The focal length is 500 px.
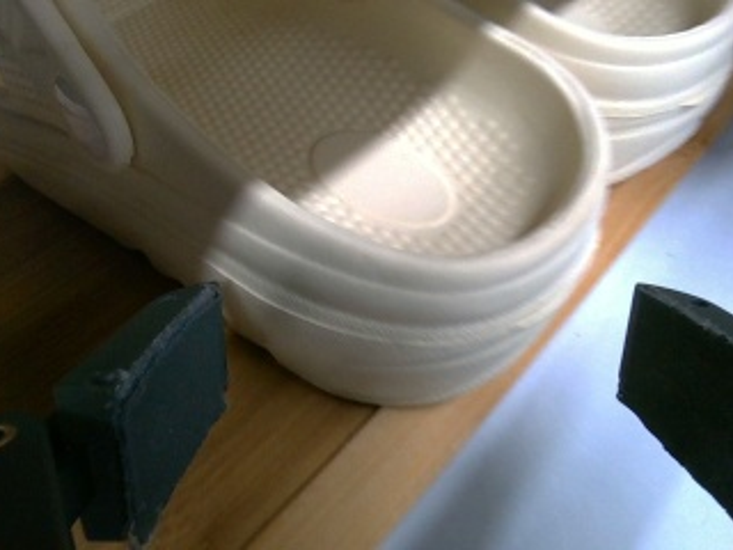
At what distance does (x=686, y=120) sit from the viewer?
148mm

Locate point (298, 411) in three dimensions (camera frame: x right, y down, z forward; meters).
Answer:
(-0.017, 0.034, 0.126)

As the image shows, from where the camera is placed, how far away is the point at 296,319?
0.338 ft

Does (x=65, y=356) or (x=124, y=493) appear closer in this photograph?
(x=124, y=493)

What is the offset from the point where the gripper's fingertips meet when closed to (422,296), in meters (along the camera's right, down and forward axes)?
(-0.002, -0.003, -0.021)

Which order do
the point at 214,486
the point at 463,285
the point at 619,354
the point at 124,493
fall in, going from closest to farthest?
the point at 124,493 < the point at 463,285 < the point at 214,486 < the point at 619,354

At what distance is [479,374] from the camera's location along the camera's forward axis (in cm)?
12.1

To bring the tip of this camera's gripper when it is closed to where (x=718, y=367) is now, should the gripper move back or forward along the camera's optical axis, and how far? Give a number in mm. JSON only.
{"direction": "back", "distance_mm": 45}

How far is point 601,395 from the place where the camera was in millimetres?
132

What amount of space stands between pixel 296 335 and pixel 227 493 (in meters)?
0.043

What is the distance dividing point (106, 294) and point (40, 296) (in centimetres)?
1.9

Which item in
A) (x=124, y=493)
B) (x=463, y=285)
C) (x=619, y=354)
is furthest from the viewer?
(x=619, y=354)

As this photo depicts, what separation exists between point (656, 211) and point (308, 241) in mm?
130

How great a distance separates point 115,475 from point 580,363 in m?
0.116

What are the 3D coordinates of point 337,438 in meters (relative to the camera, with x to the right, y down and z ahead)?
(-0.007, 0.040, 0.122)

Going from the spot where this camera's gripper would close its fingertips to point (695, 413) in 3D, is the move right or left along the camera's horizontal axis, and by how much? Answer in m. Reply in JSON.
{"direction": "right", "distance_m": 0.036}

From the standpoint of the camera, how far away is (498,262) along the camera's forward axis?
9.3 cm

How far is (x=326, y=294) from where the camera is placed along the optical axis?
9.5 centimetres

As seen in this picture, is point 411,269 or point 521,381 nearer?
point 411,269

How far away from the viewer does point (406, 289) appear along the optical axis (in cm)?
9.1

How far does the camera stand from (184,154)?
94mm

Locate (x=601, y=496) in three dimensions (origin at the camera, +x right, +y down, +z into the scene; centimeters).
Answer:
(5.8, 5.4, 11.9)

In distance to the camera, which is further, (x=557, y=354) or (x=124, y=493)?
(x=557, y=354)

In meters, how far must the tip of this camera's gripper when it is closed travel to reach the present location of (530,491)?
0.054

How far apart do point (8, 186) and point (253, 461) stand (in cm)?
12.5

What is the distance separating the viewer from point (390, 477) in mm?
116
